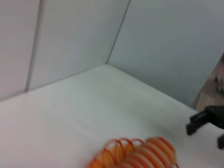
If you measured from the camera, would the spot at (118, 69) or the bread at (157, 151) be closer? bread at (157, 151)
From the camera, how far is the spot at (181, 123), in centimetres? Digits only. 63.2
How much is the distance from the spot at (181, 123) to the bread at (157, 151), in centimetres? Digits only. 32.1
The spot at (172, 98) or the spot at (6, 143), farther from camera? spot at (172, 98)
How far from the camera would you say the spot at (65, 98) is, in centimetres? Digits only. 52.8
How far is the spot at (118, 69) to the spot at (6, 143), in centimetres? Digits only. 54.7
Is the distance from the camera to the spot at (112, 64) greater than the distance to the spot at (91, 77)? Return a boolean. true
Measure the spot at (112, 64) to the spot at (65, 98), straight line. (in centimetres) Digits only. 36.7
